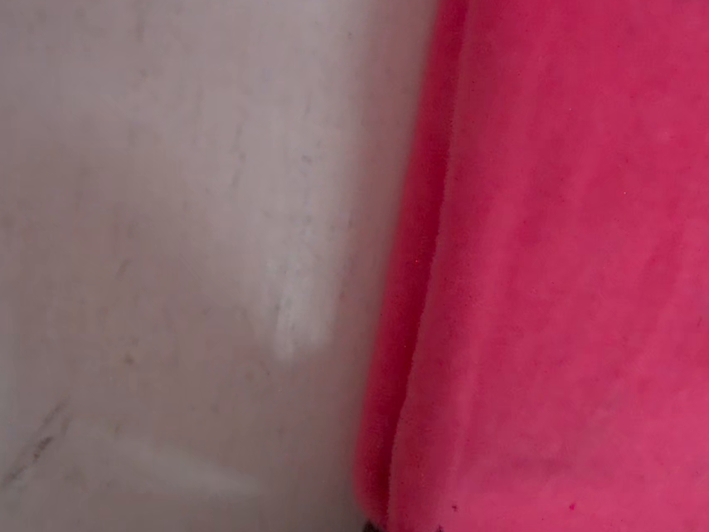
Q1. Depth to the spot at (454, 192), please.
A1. Approximately 7.8 cm.

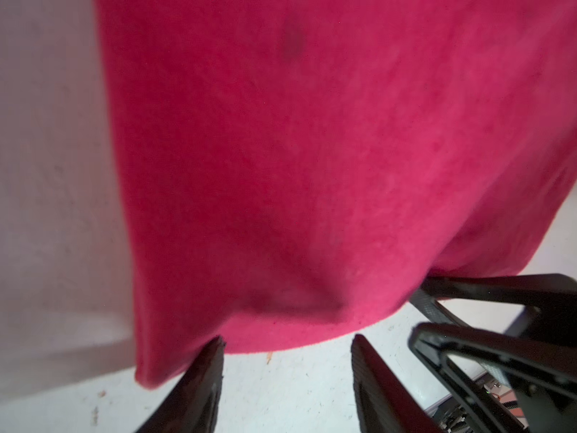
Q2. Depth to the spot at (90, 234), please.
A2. Approximately 6.3 cm.

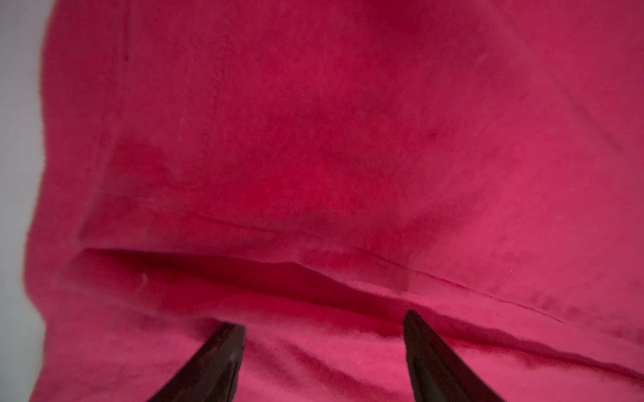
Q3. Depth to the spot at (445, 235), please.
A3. Approximately 9.6 cm.

